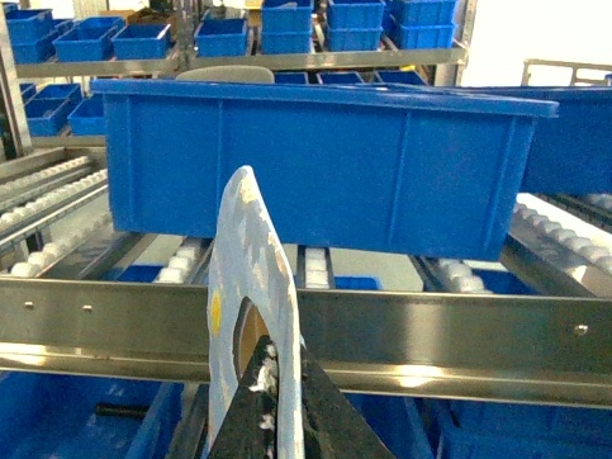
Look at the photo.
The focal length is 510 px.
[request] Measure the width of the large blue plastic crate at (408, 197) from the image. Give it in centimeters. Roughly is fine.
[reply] 17 centimeters.
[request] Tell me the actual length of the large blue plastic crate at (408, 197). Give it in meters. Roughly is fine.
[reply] 0.45 meters.
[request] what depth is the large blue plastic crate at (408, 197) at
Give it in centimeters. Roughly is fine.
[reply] 55 centimeters.
